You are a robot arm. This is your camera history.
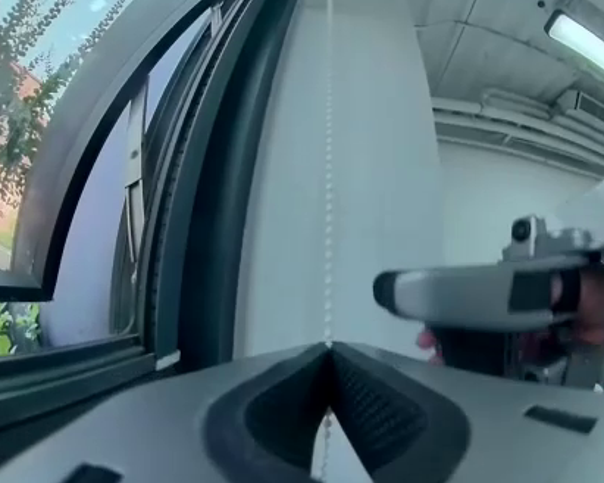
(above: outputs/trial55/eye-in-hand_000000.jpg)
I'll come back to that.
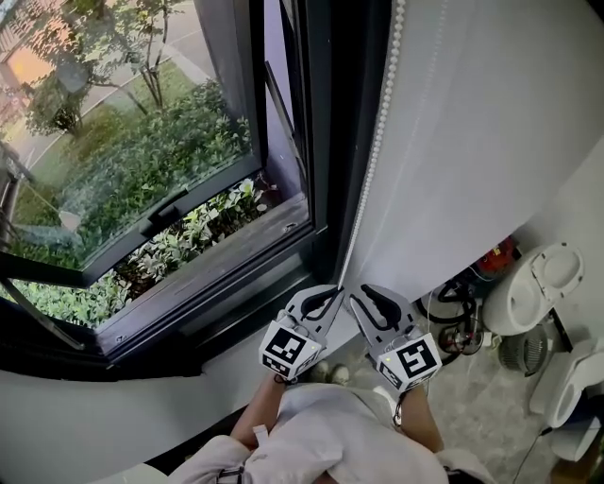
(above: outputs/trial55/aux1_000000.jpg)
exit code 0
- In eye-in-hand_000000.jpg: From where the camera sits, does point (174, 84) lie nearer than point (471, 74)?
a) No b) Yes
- b)
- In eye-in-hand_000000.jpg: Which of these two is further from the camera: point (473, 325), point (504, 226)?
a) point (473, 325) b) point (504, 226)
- b)
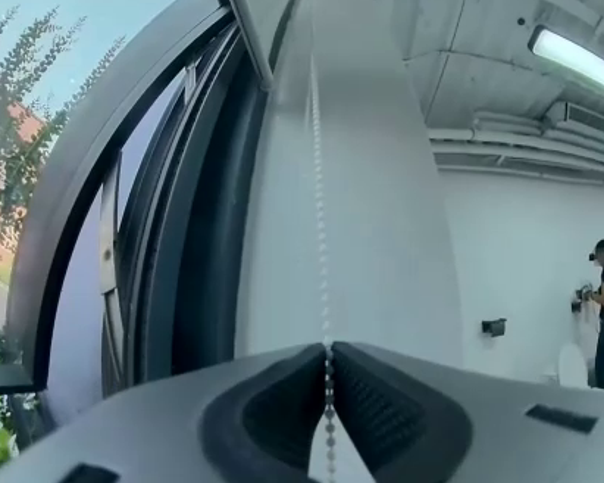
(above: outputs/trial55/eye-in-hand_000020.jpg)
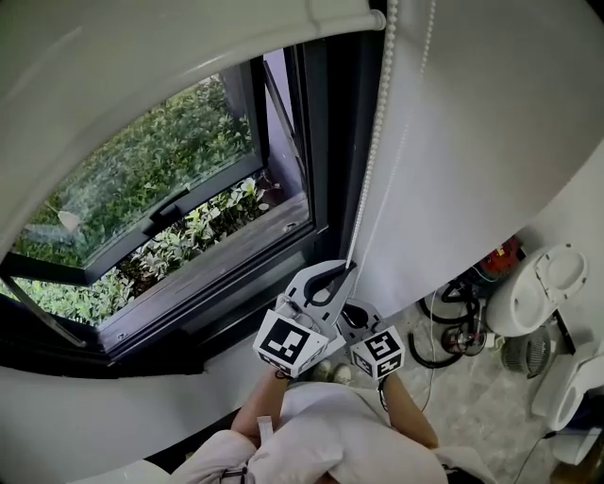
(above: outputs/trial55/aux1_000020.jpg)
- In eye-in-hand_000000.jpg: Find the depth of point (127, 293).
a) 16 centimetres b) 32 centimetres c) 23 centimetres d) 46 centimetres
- c)
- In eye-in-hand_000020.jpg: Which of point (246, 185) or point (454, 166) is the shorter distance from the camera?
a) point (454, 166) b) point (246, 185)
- b)
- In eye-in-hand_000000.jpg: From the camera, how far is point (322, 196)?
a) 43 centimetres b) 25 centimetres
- b)
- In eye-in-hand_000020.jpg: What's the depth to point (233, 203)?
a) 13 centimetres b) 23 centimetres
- b)
